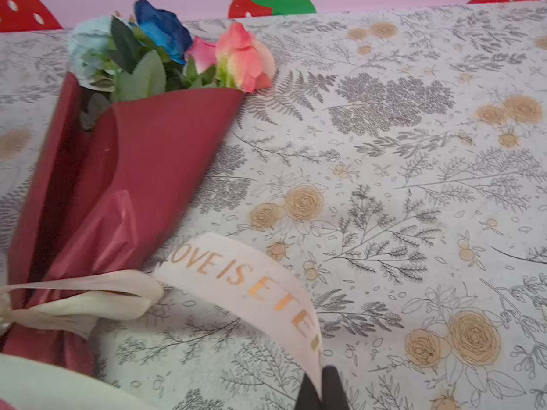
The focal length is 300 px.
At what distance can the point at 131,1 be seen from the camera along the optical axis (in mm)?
536

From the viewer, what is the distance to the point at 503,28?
38.8 cm

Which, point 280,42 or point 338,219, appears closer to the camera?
point 338,219

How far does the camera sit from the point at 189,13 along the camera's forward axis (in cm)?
53.8

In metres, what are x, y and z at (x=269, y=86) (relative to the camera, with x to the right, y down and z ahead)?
(-0.002, -0.142, 0.392)

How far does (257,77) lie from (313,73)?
0.08 metres

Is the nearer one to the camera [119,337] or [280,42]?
[119,337]

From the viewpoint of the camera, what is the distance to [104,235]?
25.7cm

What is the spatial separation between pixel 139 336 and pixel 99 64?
32.5 cm

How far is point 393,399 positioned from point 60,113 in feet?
1.19

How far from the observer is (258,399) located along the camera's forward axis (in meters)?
0.22

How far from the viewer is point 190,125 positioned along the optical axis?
0.32m

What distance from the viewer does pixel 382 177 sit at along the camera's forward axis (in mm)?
294

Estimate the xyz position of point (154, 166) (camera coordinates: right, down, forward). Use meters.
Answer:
(-0.102, -0.031, 0.285)

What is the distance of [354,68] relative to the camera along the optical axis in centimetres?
39.3

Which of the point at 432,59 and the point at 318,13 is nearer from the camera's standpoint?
the point at 432,59

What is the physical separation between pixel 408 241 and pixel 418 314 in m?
0.06
